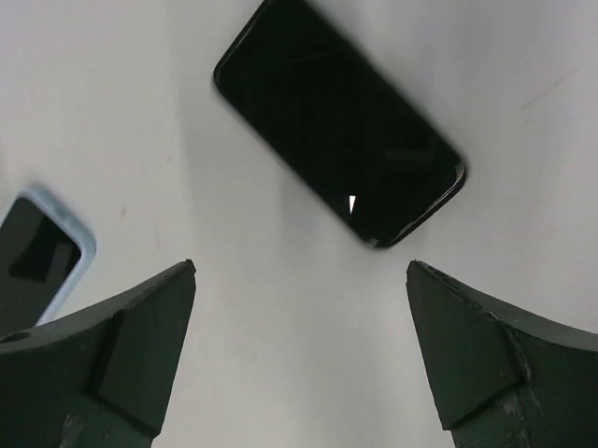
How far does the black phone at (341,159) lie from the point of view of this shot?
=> Roughly 221 millimeters.
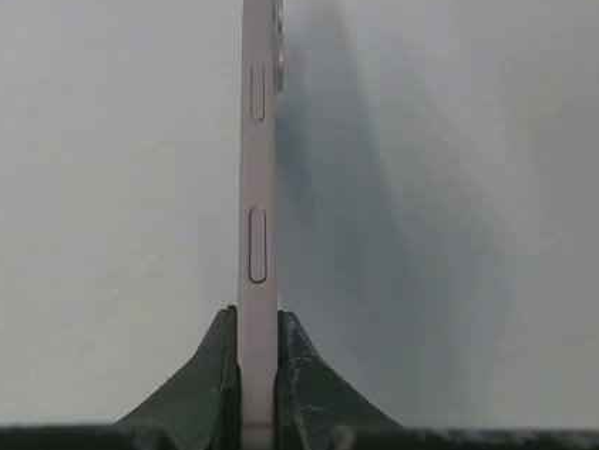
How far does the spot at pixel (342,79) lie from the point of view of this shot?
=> Roughly 206 millimeters.
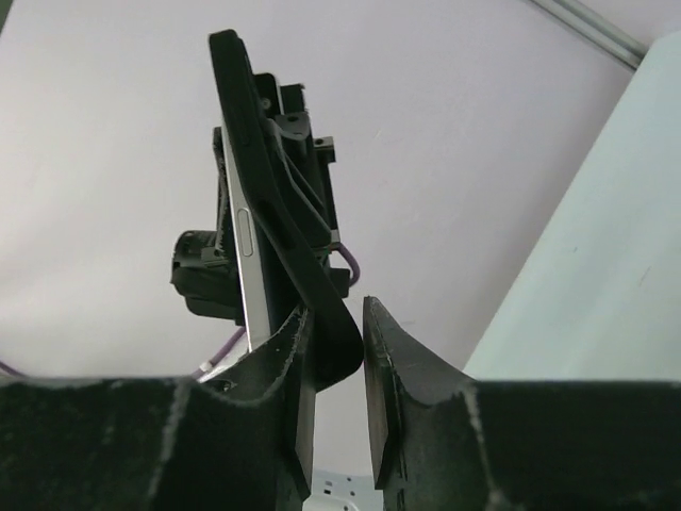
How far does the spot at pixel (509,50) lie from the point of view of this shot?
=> Roughly 716 millimeters.
